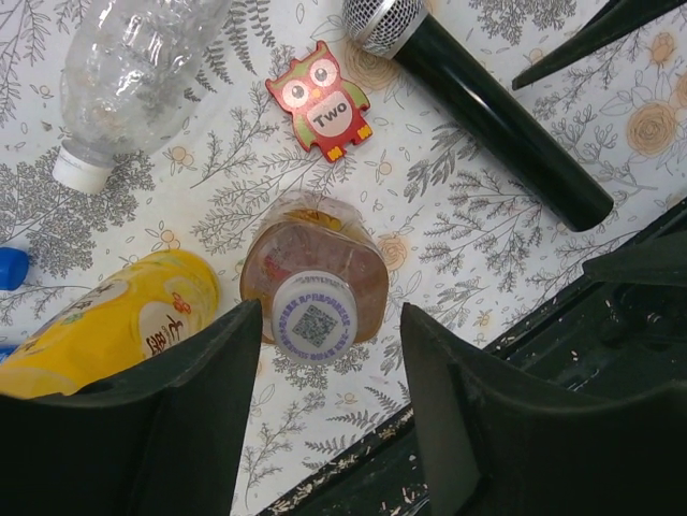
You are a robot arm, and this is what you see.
If you index the photo as a matrix with rows counted from the top, does the bottle at 316,273 sit in an earlier row than the microphone?
A: no
B: yes

A

If the bottle at 316,273 and the microphone swapped places, would the bottle at 316,273 look bigger to the camera afterward?
A: no
B: yes

A

Is the sign of range_to(the bottle at 316,273) minus range_to(the owl block at 325,104) negative or positive?
A: positive
B: negative

B

